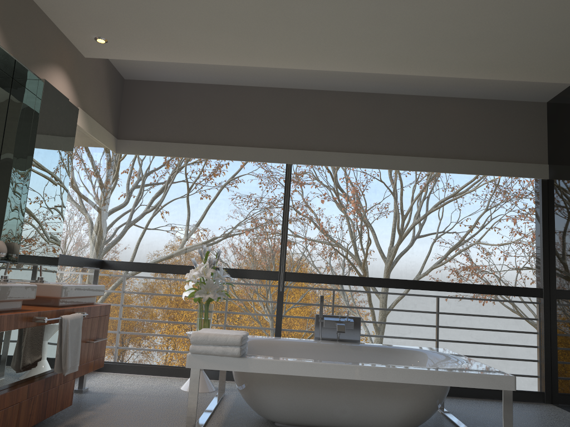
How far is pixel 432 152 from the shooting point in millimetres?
5064

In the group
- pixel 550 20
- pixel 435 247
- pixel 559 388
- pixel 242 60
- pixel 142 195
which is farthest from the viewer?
pixel 142 195

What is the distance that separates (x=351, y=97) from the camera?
17.0 ft

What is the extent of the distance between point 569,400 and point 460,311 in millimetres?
2167

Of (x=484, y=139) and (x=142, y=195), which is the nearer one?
(x=484, y=139)

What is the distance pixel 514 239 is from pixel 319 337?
13.0 ft

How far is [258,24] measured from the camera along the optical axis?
3.54 meters

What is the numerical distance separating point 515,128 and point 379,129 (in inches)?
54.7

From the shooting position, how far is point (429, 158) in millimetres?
5040

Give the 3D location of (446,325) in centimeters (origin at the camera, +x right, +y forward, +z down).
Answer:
(210, 641, 152)

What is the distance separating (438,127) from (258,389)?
10.8 ft

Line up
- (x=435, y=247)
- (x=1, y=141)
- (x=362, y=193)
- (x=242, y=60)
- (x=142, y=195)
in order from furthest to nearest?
(x=142, y=195)
(x=362, y=193)
(x=435, y=247)
(x=242, y=60)
(x=1, y=141)

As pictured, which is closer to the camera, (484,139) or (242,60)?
(242,60)

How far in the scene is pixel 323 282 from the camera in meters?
4.90

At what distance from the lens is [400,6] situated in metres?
3.21

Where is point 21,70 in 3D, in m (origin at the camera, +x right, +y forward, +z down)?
(-1.83, 3.43, -0.96)

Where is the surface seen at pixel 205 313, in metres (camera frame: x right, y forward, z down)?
(-0.70, 4.37, 0.93)

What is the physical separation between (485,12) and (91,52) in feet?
10.1

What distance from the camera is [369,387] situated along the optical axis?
10.3 feet

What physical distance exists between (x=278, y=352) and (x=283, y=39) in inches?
97.4

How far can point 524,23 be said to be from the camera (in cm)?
331

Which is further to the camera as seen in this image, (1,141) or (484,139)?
(484,139)

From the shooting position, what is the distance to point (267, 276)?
492cm
